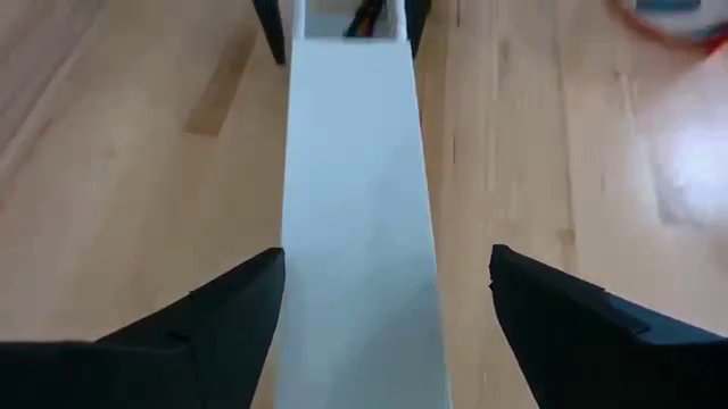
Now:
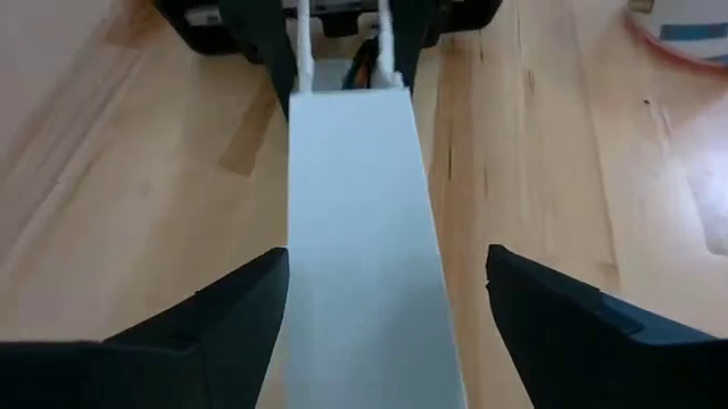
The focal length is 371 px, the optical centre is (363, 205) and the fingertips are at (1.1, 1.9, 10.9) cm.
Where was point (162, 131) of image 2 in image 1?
[128, 84]
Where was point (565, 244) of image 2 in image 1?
[528, 213]
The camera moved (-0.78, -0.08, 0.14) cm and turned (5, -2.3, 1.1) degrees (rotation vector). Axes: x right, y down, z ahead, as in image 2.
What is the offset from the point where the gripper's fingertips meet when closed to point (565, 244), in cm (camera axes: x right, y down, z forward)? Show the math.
In image 1: (528, 213)
Lens distortion: small, but the point shifts too little to triangulate reliably
Depth by eye: about 17.0 cm
Right of the camera = (x - centre x) * depth / focal length = (565 - 363) * 17.0 / 371 = 9.3 cm
Down from the camera = (y - centre y) * depth / focal length = (244 - 205) * 17.0 / 371 = 1.8 cm
From the fingertips = (right, down, depth) - fingertips = (9.3, 1.8, 17.0) - (1.1, 1.9, 10.9) = (8.2, -0.1, 6.1) cm
Is that point where the fingertips would close? no
